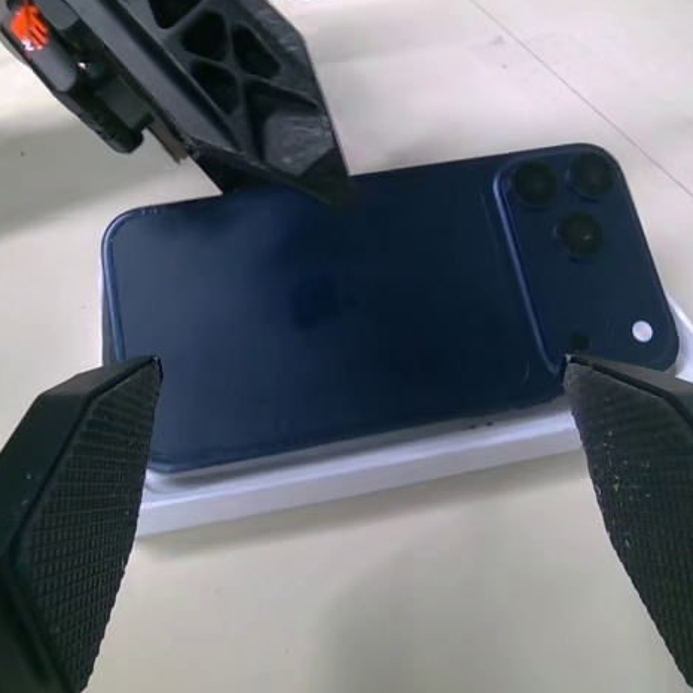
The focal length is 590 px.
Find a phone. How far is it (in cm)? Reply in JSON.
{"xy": [304, 321], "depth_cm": 15.5}
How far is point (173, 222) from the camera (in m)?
0.16
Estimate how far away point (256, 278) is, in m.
0.16
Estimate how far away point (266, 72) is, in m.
0.12
